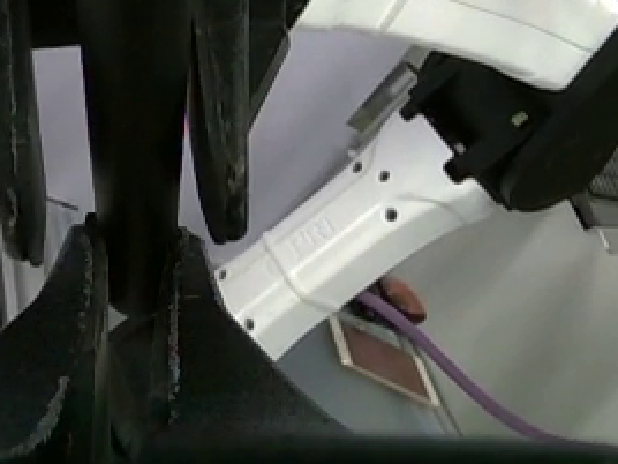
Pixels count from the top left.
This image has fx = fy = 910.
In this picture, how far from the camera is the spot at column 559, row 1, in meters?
0.397 meters from the camera.
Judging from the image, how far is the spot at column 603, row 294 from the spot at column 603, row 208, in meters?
I get 0.599 meters.
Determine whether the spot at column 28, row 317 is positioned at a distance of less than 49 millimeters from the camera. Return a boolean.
False
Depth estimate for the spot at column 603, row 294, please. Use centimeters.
Around 131.4 centimeters.
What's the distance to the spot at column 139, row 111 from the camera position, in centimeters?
Maybe 10.9 centimeters.
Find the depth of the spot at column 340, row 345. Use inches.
That's 39.0 inches.
